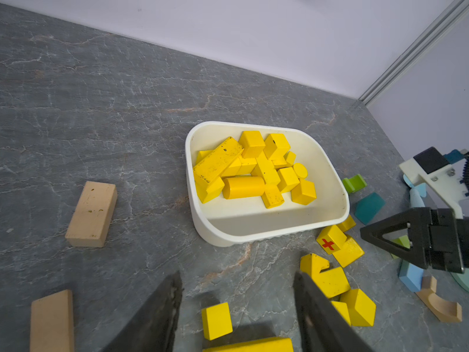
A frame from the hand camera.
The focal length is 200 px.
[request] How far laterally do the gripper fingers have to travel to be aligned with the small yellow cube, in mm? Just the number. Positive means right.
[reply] -17
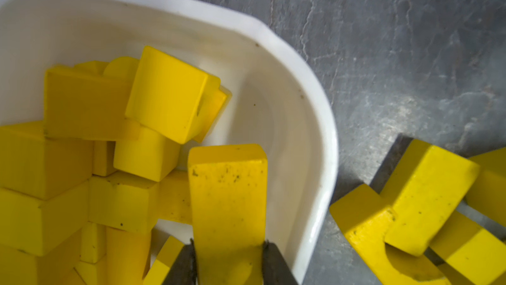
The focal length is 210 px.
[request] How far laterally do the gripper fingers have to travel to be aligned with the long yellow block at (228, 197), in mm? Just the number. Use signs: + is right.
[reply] 1
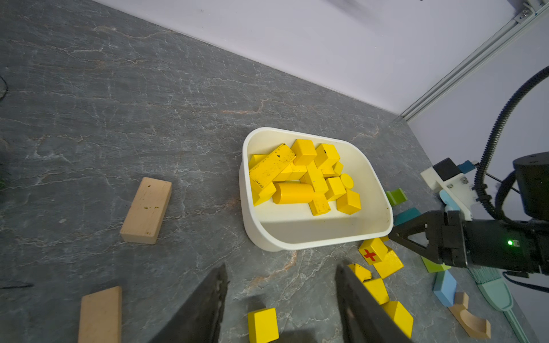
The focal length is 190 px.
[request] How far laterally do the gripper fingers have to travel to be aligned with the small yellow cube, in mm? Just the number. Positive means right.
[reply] -14
